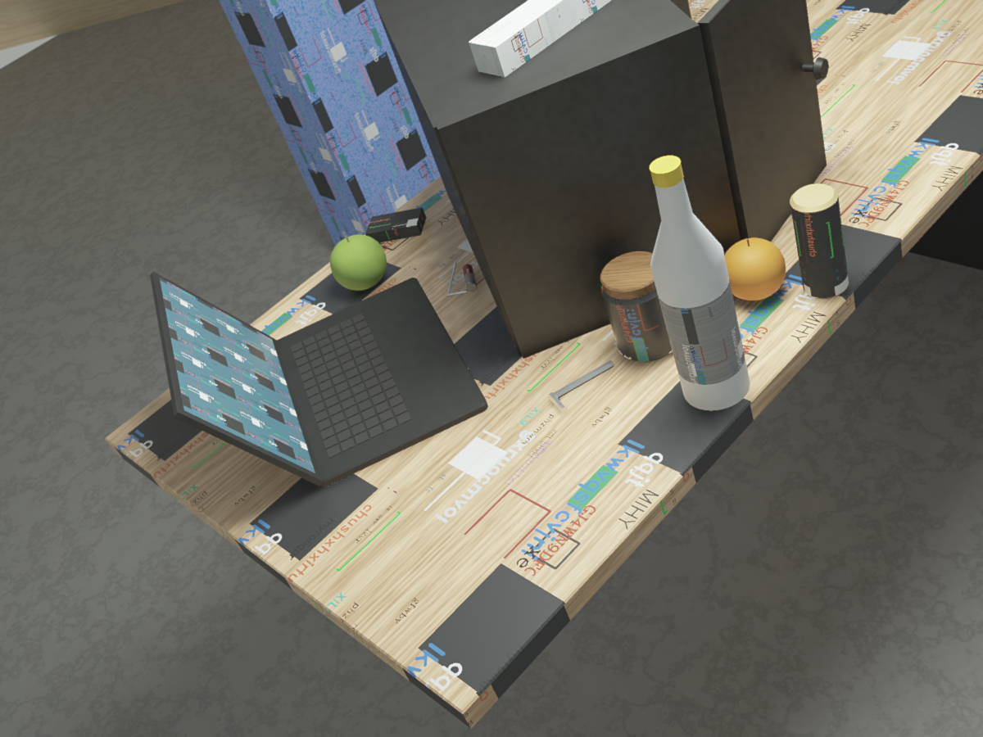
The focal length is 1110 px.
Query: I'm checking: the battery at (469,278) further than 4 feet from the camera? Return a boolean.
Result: True
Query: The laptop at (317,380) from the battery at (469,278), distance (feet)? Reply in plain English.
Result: They're about 0.8 feet apart.
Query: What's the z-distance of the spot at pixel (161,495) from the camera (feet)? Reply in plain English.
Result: I'd say 8.2 feet.
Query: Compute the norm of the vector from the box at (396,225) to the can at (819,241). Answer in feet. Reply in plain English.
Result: 2.3 feet or so.
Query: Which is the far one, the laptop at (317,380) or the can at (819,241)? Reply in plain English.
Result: My answer is the laptop.
